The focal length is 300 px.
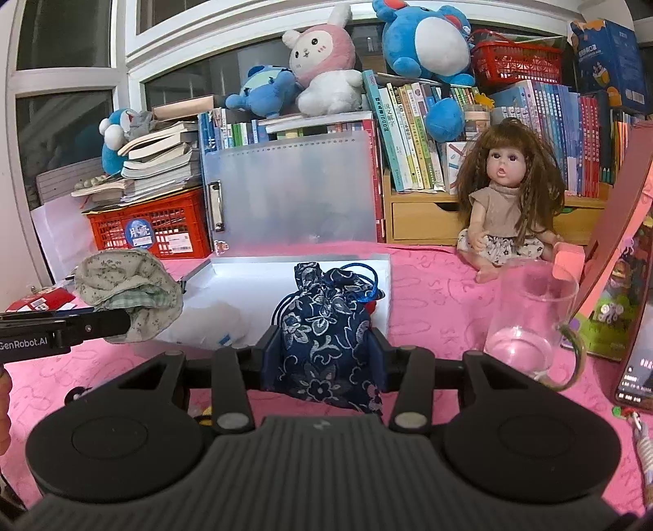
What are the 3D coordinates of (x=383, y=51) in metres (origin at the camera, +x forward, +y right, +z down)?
(0.500, 0.121, -0.422)

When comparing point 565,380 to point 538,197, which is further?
point 538,197

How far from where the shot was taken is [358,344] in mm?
123

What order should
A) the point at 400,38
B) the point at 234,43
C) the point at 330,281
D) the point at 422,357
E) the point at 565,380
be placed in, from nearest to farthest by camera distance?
the point at 422,357, the point at 330,281, the point at 565,380, the point at 400,38, the point at 234,43

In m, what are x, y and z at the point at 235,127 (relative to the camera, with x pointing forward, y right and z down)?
(0.540, -0.172, -0.261)

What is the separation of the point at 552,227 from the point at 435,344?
0.307m

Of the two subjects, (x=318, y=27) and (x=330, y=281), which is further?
(x=318, y=27)

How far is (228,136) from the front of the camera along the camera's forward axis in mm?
539

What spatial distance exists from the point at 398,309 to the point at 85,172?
84.9 centimetres

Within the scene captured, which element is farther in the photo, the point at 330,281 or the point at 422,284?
the point at 422,284

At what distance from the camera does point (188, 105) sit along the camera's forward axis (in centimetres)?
53.5

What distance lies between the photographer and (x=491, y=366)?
0.251 ft

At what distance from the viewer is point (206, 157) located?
542 mm

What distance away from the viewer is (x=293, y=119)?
53.4 cm

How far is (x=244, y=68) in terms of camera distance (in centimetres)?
72.7

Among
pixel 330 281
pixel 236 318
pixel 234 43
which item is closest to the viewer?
pixel 330 281

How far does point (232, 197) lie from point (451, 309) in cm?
43.2

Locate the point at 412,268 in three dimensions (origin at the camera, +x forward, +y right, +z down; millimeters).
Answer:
(449, 135, 12)

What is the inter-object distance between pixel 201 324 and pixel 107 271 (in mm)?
136

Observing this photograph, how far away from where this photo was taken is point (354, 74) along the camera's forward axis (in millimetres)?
517

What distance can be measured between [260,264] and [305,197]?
15.4cm

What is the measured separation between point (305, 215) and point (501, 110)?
425 millimetres

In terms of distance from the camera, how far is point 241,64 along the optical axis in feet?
2.365
